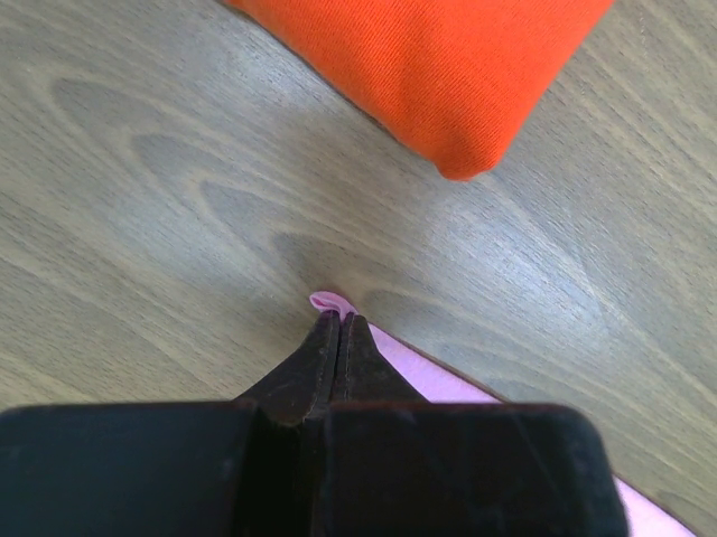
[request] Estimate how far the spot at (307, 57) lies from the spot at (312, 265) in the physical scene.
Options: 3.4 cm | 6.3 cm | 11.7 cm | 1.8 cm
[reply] 6.3 cm
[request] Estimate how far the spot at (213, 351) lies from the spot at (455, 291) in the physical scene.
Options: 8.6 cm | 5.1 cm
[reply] 8.6 cm
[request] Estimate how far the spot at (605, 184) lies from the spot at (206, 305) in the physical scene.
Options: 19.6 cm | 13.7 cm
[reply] 13.7 cm
